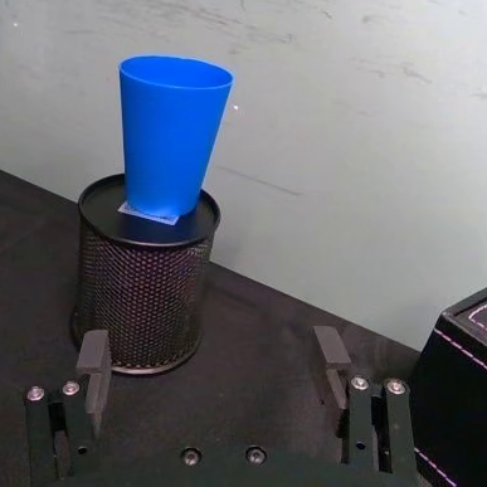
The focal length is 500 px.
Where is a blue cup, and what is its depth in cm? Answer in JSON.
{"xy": [171, 134], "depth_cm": 25.8}
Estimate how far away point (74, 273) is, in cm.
38.1
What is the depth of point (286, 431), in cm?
28.0
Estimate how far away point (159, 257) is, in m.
0.262
